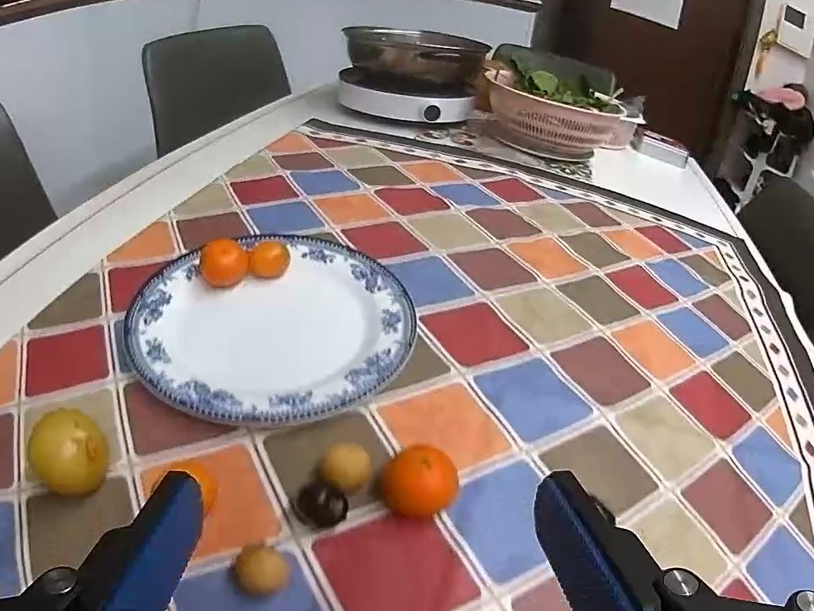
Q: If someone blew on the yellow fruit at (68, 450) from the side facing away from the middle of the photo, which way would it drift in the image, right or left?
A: right
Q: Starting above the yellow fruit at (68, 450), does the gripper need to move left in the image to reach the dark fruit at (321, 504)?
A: no
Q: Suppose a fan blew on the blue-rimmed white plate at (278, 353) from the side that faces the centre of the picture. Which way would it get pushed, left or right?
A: left
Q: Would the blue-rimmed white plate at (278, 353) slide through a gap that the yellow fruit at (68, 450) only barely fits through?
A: no
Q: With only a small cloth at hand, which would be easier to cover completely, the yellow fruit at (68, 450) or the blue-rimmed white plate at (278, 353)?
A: the yellow fruit
